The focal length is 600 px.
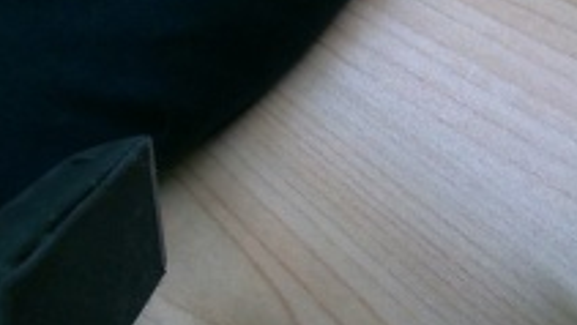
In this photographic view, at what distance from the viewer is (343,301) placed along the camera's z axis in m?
0.118

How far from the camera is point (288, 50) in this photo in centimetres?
13.3

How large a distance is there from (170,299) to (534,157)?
0.080 m

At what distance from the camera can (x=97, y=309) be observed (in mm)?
74

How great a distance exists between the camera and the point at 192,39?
0.378 ft

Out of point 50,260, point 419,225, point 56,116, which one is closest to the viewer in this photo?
point 50,260

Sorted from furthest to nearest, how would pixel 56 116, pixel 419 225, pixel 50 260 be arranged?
1. pixel 419 225
2. pixel 56 116
3. pixel 50 260

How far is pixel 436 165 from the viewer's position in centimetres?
12.5

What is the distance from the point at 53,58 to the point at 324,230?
2.32 inches

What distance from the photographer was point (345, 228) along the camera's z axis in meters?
0.123

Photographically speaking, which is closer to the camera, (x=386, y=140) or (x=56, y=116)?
(x=56, y=116)

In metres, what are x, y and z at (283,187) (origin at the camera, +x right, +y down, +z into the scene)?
(-0.001, 0.005, 0.128)

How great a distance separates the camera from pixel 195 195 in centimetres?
12.9

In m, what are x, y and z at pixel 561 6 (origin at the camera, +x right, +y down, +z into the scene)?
(0.067, -0.038, 0.136)

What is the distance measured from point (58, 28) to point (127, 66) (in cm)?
1.3

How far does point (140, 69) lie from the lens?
0.365 feet

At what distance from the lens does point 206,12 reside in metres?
0.115

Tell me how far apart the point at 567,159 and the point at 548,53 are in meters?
0.027

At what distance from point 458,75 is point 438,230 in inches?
1.46

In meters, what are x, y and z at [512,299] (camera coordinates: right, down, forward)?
(0.044, 0.027, 0.114)

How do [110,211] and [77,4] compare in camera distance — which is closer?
[110,211]
